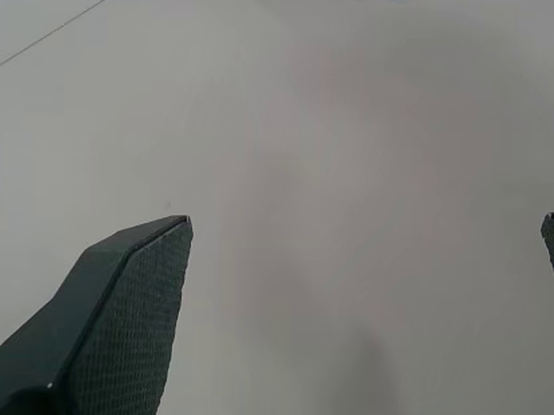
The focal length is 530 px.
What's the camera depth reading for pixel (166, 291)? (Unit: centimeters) It's 9.1cm away.
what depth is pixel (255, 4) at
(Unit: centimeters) Roughly 21.1cm.
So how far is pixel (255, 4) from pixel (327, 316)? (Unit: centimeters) Estimated: 13.2cm.
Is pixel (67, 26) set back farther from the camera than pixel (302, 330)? Yes.
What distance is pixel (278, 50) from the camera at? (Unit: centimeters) The camera is 19.8cm from pixel (278, 50).
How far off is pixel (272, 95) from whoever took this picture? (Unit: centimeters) 18.6cm.
